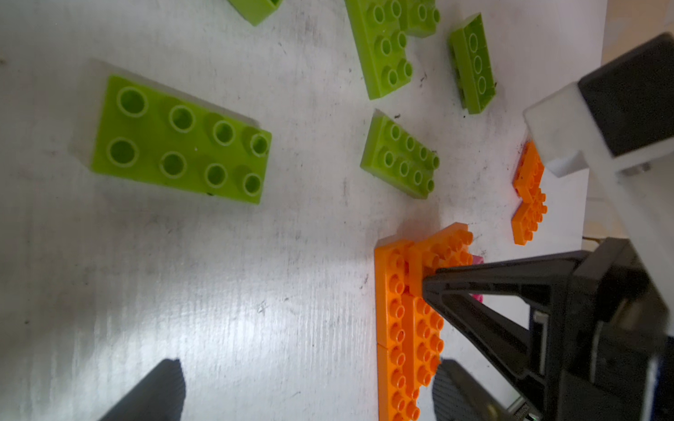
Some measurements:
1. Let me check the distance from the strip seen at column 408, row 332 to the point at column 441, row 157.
roughly 125mm
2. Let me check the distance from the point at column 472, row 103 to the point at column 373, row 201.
roughly 123mm
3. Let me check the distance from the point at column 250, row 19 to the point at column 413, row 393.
roughly 238mm
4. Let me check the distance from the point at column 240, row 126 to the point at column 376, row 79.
roughly 90mm
